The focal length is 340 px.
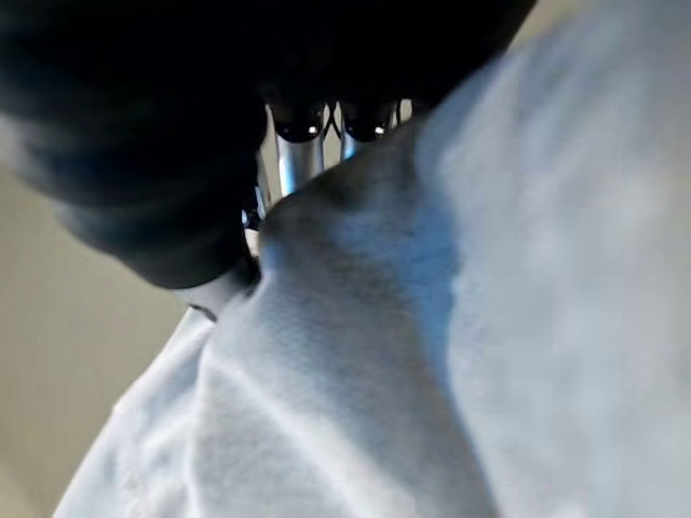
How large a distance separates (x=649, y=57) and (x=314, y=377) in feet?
0.325

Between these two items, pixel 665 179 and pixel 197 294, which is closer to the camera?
pixel 665 179

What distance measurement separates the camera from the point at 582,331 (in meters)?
0.067

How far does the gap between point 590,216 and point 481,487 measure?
6.0cm

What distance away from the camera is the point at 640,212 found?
6.5 centimetres

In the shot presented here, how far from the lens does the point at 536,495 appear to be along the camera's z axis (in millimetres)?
68

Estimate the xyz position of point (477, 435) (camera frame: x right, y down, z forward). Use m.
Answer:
(0.032, 0.034, 0.073)

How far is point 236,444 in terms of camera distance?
0.079m

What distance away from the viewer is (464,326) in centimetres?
7.7

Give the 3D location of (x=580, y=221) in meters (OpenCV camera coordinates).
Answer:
(0.052, -0.011, 0.071)

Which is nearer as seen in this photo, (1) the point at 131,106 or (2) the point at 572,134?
(1) the point at 131,106

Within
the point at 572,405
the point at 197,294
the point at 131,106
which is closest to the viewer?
the point at 131,106

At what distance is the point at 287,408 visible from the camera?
7.6cm

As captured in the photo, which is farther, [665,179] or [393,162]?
[393,162]

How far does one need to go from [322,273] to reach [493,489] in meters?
0.058

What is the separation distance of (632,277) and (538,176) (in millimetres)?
27

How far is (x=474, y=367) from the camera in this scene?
75 mm

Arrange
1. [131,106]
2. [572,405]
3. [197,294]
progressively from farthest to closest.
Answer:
[197,294] → [572,405] → [131,106]

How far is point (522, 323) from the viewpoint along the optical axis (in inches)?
2.89

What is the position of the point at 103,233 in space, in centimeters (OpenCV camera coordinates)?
(-4.2, -0.8, 6.4)

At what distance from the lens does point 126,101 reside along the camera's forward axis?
45 mm

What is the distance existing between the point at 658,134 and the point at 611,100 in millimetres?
12

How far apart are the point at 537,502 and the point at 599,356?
0.031 m
